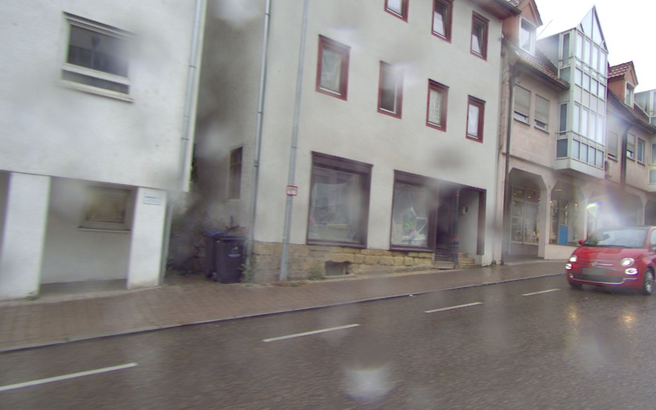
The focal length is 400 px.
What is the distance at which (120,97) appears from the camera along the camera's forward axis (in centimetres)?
768

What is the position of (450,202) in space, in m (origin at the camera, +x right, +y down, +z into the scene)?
(4.00, -0.07, 12.94)

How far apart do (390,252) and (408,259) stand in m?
0.70

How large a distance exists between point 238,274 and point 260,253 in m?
0.68

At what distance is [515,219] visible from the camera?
2018 cm

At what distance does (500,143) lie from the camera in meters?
14.0

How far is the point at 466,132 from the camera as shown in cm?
1307

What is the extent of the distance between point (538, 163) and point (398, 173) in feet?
25.0

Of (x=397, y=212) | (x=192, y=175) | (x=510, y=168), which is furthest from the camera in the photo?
(x=510, y=168)

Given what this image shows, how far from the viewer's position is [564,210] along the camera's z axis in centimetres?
2121

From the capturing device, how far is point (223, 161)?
10.8 meters

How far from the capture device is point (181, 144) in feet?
26.9

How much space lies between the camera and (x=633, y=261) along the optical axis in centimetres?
871

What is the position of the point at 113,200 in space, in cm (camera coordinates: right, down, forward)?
(-487, -9, 926)

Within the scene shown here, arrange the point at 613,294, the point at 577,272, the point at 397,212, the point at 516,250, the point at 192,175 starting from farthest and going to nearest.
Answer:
the point at 516,250 → the point at 192,175 → the point at 397,212 → the point at 577,272 → the point at 613,294

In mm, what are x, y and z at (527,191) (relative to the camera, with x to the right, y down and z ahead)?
(10941, -714, 21648)

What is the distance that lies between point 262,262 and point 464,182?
7370 millimetres

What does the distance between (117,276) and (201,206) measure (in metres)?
3.75

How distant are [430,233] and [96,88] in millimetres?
9134

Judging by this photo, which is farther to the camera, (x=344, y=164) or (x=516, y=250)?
(x=516, y=250)

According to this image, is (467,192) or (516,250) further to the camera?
(516,250)

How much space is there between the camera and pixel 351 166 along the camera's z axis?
10.4 m

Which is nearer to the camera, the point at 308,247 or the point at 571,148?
the point at 308,247
